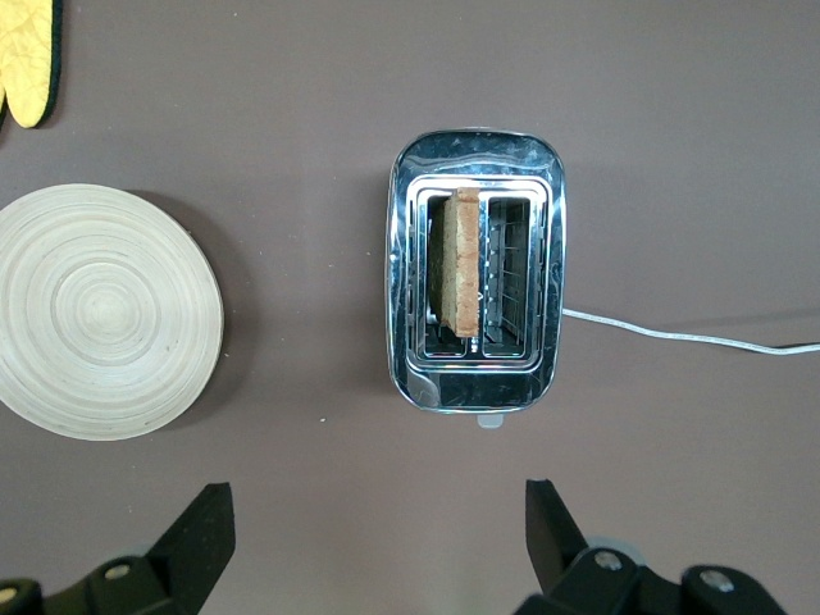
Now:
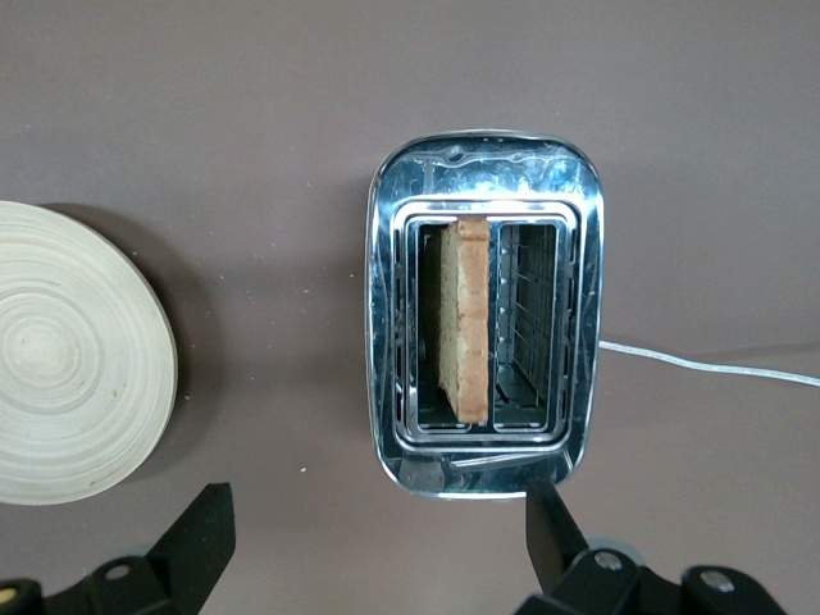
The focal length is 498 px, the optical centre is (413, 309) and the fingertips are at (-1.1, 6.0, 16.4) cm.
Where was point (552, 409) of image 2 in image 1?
[529, 341]
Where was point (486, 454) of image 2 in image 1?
[477, 374]
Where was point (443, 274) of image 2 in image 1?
[446, 234]
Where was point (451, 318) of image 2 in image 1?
[451, 263]
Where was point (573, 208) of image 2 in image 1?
[543, 185]
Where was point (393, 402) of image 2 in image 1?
[406, 333]
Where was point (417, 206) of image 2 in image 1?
[426, 182]
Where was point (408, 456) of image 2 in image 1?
[417, 376]
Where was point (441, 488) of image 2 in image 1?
[442, 404]
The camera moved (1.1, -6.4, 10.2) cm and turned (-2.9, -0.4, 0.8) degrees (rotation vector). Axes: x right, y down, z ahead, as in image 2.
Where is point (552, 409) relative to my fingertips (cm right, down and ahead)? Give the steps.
In image 1: (529, 341)
Lens distortion: small
Corrected for the turn = (529, 341) rotated by (2.9, 0.4, -0.8) degrees = (533, 314)
Shift in y = 314 - 409 = -95 px
Pixels from centre = 314 - 309 = 5 px
Depth = (focal length * move down - pixels from centre * move ahead) / shift = (498 * (-6.4) - 5 * 10.2) / (-95) = (-3187.2 - 51) / (-95) = -3238.2 / (-95) = 34.1 cm
Right of the camera = (x - centre x) * depth / focal length = (552 - 413) * 34.1 / 498 = 9.5 cm
Down from the camera = (y - centre y) * depth / focal length = (409 - 309) * 34.1 / 498 = 6.8 cm
From the fingertips = (right, down, depth) - fingertips = (9.5, 6.8, 34.1) - (-1.1, 6.0, 16.4) = (10.6, 0.8, 17.7) cm
Would closing now pinch that exact spot? no
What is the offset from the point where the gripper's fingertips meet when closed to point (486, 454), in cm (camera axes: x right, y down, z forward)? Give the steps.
In image 1: (477, 374)
Lens distortion: small
Corrected for the turn = (477, 374) rotated by (2.9, 0.4, -0.8) degrees = (481, 348)
Shift in y = 348 - 454 = -106 px
Pixels from centre = 348 - 309 = 39 px
Depth = (focal length * move down - pixels from centre * move ahead) / shift = (498 * (-6.4) - 39 * 10.2) / (-106) = (-3187.2 - 397.8) / (-106) = -3585 / (-106) = 33.8 cm
Right of the camera = (x - centre x) * depth / focal length = (486 - 413) * 33.8 / 498 = 5.0 cm
Down from the camera = (y - centre y) * depth / focal length = (454 - 309) * 33.8 / 498 = 9.8 cm
From the fingertips = (right, down, depth) - fingertips = (5.0, 9.8, 33.8) - (-1.1, 6.0, 16.4) = (6.1, 3.8, 17.4) cm
Would closing now pinch that exact spot? no
